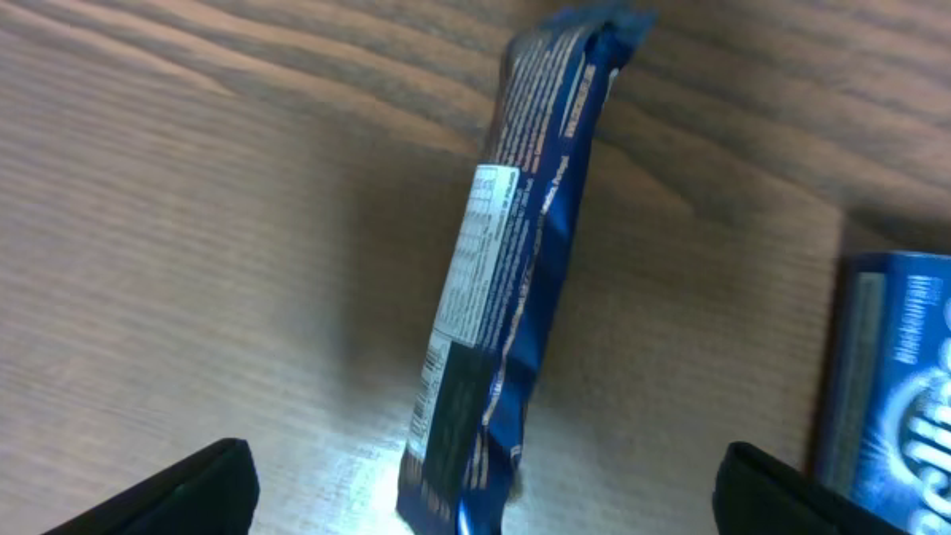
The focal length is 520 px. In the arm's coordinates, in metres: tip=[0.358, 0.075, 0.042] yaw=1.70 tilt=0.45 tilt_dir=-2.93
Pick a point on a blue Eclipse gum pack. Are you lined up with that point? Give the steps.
Blue Eclipse gum pack: at (902, 452)
Where the gripper would land: (480, 429)
Offset right in the picture ≈ 0.099 m
Offset up in the picture ≈ -0.005 m
Picture right, in the arm's axes = (cos(yaw), sin(yaw)) = (cos(1.70), sin(1.70)) = (-0.129, 0.992)
Picture up, in the arm's axes = (-sin(yaw), cos(yaw)) = (-0.992, -0.129)
Move = offset right × picture right + offset up × picture up = 0.099 × (-0.129, 0.992) + (-0.005) × (-0.992, -0.129) = (-0.008, 0.099) m
New position = tip + move = (0.358, 0.075) + (-0.008, 0.099) = (0.350, 0.174) m
Length of the move = √((-0.008)² + 0.099²) = 0.099 m
Lined up (within 0.02 m)? 0.099 ≥ 0.02, so no
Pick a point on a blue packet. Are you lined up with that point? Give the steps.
Blue packet: at (563, 58)
Where the gripper would land: (480, 429)
Offset right in the picture ≈ 0.018 m
Offset up in the picture ≈ 0.086 m
Picture right, in the arm's axes = (cos(yaw), sin(yaw)) = (cos(1.70), sin(1.70)) = (-0.129, 0.992)
Picture up, in the arm's axes = (-sin(yaw), cos(yaw)) = (-0.992, -0.129)
Move = offset right × picture right + offset up × picture up = 0.018 × (-0.129, 0.992) + 0.086 × (-0.992, -0.129) = (-0.088, 0.007) m
New position = tip + move = (0.358, 0.075) + (-0.088, 0.007) = (0.270, 0.082) m
Length of the move = √((-0.088)² + 0.007²) = 0.088 m
Lined up (within 0.02 m)? 0.088 ≥ 0.02, so no
